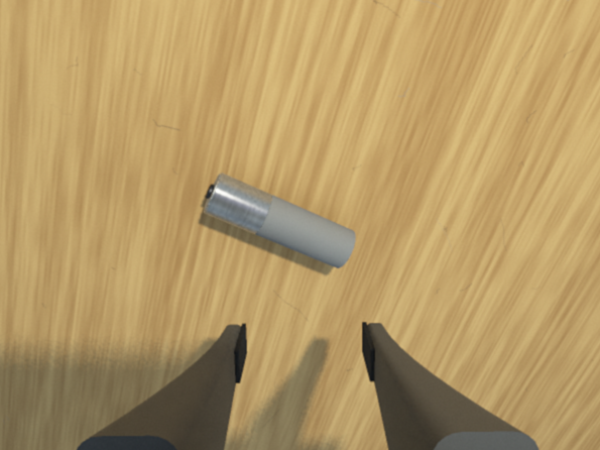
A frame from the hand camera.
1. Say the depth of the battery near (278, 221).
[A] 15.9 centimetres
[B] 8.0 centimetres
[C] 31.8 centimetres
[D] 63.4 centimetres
[A] 15.9 centimetres
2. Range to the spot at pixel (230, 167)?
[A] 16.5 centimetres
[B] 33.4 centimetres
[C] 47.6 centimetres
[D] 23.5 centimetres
[A] 16.5 centimetres
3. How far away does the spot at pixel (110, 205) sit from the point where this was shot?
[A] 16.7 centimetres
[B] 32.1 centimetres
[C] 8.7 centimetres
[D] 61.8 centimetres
[A] 16.7 centimetres
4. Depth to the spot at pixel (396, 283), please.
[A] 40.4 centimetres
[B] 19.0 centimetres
[B] 19.0 centimetres
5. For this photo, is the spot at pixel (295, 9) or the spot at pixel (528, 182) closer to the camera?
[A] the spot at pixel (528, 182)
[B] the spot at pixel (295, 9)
[B] the spot at pixel (295, 9)
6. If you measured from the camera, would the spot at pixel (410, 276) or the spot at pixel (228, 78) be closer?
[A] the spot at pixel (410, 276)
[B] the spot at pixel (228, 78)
[B] the spot at pixel (228, 78)
